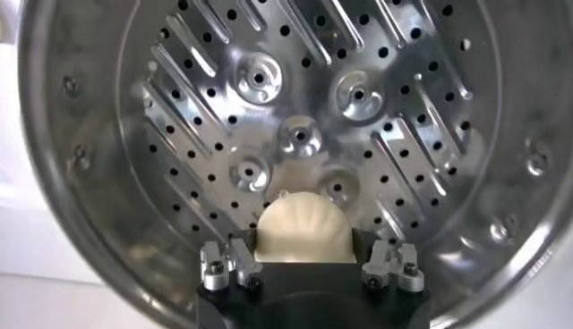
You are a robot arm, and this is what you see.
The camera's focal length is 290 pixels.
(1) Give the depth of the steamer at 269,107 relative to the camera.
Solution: 21.3 centimeters
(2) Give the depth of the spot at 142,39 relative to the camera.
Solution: 20.2 centimeters
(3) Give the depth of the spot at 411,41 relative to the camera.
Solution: 19.1 centimeters
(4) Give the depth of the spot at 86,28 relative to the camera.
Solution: 17.0 centimeters
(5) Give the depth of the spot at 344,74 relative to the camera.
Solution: 20.2 centimeters
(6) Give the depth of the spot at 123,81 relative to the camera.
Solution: 21.1 centimeters
